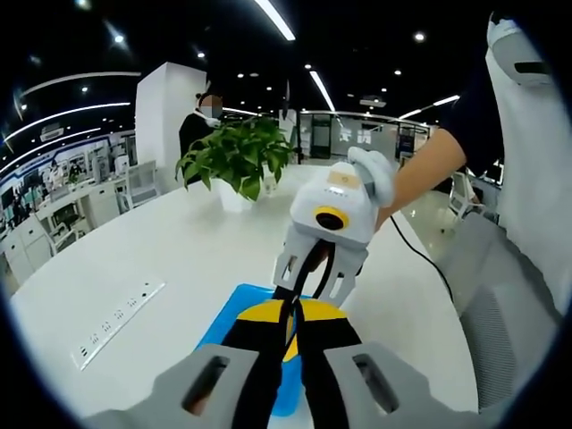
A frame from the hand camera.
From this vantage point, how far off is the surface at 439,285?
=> 0.285 m
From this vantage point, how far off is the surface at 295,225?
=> 0.184 m
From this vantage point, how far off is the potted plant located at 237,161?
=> 0.533 m
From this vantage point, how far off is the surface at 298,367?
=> 0.176 m
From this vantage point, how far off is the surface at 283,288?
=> 0.167 m
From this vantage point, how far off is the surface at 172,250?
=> 0.415 m
